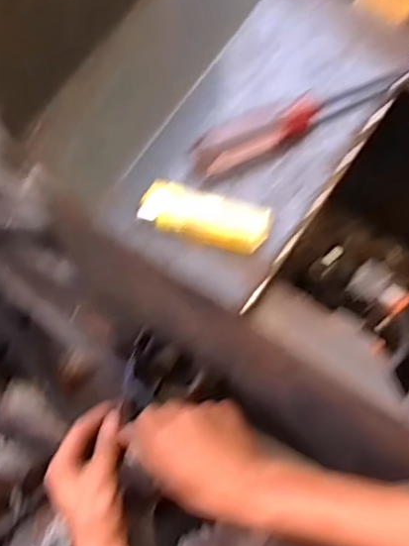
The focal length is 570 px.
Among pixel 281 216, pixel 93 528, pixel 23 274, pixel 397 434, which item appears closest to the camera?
pixel 397 434

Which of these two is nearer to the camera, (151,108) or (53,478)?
(151,108)

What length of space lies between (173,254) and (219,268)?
1.19 inches

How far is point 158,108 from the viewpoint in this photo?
1.346 feet

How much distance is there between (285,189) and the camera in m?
0.38

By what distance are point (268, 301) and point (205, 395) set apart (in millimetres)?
220

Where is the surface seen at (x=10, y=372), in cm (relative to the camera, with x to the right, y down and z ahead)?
(-38.0, 19.5, 109.6)

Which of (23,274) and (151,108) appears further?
(23,274)

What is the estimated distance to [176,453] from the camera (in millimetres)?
431

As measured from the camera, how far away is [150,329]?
0.56 metres

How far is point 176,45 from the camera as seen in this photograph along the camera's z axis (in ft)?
1.36

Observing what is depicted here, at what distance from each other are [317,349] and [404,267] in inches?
13.76

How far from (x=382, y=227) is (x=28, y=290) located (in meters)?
0.43

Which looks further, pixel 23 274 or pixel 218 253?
pixel 23 274

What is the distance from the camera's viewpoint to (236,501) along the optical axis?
41.3cm

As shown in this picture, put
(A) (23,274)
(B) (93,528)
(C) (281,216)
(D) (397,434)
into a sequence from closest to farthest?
(D) (397,434)
(C) (281,216)
(B) (93,528)
(A) (23,274)

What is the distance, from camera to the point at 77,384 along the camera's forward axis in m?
0.94

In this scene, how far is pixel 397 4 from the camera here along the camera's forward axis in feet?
2.95

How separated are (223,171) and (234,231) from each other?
0.151 ft

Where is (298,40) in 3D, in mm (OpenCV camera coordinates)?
(68, -166, 438)

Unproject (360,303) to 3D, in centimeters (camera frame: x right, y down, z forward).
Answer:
(13.4, 2.7, 48.4)

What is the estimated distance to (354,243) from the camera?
69.2cm

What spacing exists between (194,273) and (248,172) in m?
0.08
